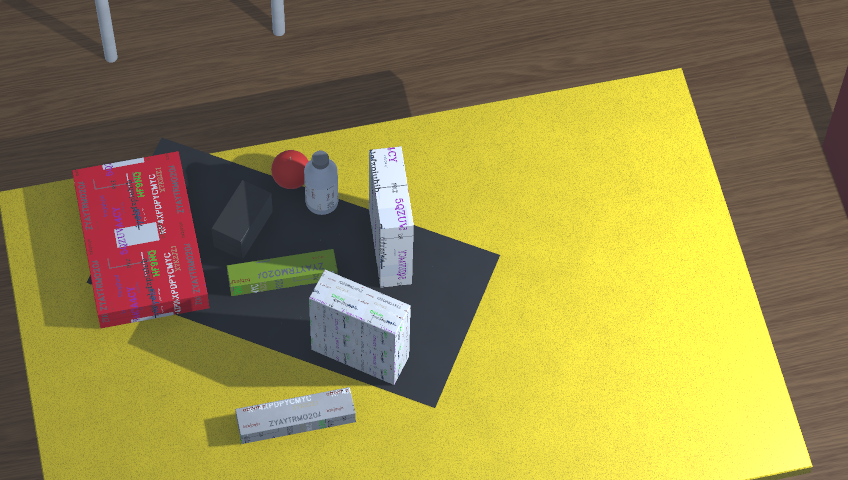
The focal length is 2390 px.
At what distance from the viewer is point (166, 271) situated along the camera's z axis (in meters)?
4.096

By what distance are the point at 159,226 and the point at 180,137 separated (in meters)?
1.131

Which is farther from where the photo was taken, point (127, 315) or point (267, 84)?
point (267, 84)

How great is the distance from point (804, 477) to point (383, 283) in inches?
47.34

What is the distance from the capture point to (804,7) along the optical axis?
214.45 inches

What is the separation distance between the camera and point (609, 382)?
406.9cm

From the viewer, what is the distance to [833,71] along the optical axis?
5.364 m

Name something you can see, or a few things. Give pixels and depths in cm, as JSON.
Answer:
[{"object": "bottle", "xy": [321, 184], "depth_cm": 412.6}]

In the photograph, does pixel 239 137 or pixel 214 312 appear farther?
pixel 239 137

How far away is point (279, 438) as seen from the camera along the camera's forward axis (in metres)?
4.008

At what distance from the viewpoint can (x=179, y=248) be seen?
13.511 ft

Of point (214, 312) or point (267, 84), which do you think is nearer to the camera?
point (214, 312)

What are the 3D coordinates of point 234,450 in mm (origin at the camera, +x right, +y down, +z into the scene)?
(-317, 352, 3996)

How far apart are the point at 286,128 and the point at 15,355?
785mm

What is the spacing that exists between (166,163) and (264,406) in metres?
0.497

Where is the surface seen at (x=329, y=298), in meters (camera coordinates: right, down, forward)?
(-0.155, 0.096, 3.921)

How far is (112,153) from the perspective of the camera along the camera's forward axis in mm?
5226

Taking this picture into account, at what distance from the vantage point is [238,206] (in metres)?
4.146
